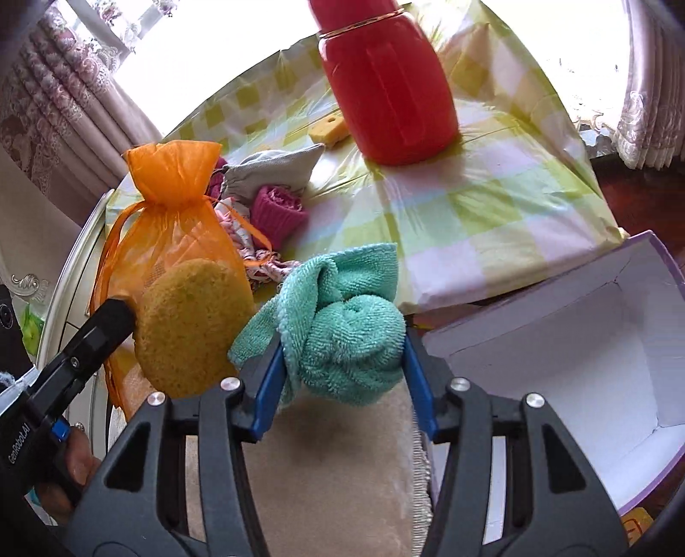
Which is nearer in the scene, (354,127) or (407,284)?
(407,284)

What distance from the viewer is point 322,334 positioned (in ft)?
0.344

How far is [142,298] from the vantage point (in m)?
0.095

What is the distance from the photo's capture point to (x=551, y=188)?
7.23 inches

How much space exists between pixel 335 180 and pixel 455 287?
0.208 metres

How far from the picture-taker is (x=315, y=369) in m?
0.101

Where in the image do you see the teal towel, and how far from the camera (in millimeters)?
[343, 334], 103 millimeters

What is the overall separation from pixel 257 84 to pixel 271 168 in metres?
0.447

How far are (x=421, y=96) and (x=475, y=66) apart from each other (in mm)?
162

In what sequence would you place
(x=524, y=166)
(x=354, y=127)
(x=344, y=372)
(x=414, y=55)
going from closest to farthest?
1. (x=344, y=372)
2. (x=414, y=55)
3. (x=524, y=166)
4. (x=354, y=127)

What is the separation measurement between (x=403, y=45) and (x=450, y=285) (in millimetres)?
216

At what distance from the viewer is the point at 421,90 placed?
20.0 centimetres

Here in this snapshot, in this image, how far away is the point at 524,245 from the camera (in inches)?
6.98

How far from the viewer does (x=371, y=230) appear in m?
0.254

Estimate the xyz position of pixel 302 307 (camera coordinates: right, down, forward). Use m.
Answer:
(-0.018, 0.017, 0.107)

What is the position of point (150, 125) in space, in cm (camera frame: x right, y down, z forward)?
(-60.5, -43.5, 55.6)

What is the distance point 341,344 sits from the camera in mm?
101

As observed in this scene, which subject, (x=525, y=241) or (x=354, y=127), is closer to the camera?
(x=525, y=241)
